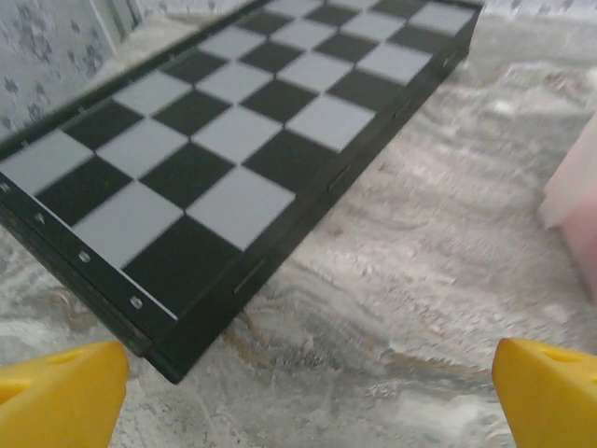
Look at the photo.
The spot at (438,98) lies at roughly 29.4 centimeters from the camera.
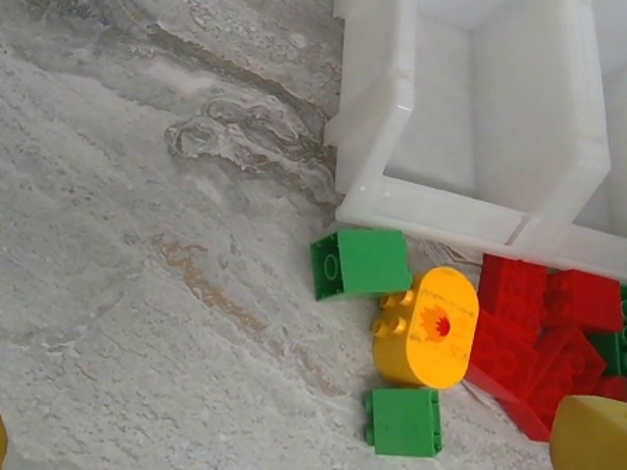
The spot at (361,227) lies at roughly 30.4 centimeters from the camera.
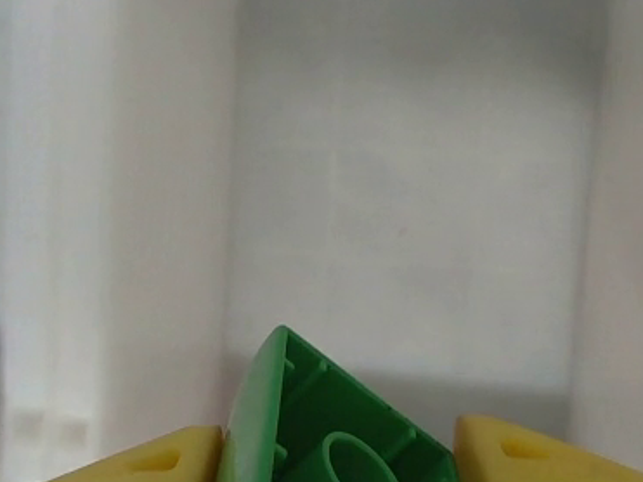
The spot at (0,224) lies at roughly 21.1 centimeters from the camera.
